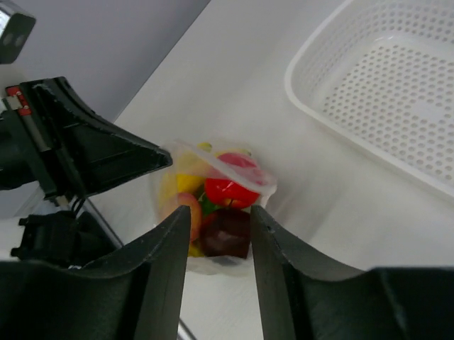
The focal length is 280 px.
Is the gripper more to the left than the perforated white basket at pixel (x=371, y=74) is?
yes
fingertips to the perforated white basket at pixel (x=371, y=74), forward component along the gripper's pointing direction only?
0.32 m
